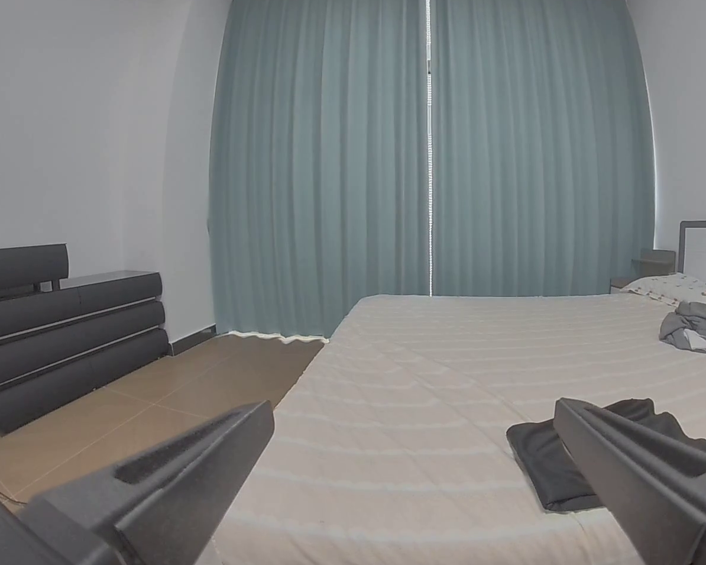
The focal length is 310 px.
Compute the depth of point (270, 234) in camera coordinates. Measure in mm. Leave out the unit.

2180

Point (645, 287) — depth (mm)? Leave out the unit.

1238

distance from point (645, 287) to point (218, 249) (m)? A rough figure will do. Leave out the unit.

2.87

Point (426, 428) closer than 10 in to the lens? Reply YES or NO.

NO

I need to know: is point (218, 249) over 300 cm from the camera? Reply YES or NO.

NO

